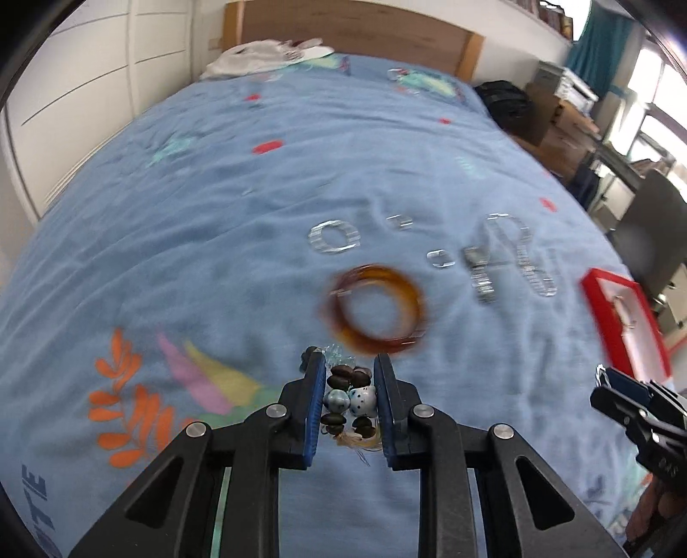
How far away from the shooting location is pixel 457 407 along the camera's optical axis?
171 mm

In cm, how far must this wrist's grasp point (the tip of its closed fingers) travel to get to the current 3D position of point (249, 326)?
8.8

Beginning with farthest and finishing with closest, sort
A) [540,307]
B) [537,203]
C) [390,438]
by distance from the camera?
[537,203] > [540,307] > [390,438]

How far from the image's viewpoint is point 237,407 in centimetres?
15.0

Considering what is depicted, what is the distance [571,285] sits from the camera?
0.887ft

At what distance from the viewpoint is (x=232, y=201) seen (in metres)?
0.254

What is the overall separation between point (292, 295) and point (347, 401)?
0.117 meters

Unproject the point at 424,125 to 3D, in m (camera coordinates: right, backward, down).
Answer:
(0.182, -0.525, -0.400)

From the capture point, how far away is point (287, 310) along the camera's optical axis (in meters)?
0.194

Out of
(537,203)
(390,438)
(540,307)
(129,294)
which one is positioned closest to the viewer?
(390,438)

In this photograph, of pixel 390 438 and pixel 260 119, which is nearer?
pixel 390 438

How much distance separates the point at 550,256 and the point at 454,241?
7.08 inches

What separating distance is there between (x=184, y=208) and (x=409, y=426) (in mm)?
291

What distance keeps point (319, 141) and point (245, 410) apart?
38.0cm

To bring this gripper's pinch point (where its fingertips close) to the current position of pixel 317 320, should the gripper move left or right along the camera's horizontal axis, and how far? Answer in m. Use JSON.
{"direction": "left", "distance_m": 0.023}

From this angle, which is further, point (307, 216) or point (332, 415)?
point (307, 216)

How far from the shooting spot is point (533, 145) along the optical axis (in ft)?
3.936

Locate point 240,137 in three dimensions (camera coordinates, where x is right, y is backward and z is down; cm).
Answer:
(-17.9, -35.7, -25.7)

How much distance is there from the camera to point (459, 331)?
0.208 m

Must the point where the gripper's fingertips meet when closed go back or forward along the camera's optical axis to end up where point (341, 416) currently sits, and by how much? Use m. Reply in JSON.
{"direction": "back", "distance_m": 0.030}

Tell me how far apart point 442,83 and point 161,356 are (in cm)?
144.8

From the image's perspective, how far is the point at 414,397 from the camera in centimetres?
8.9

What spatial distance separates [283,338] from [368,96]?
772 millimetres

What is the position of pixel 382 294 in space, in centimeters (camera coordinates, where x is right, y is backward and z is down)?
(2.8, -21.7, 0.2)

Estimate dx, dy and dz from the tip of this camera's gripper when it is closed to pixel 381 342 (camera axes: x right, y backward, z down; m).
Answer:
(0.024, -0.061, 0.002)

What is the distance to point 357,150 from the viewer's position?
0.364 meters
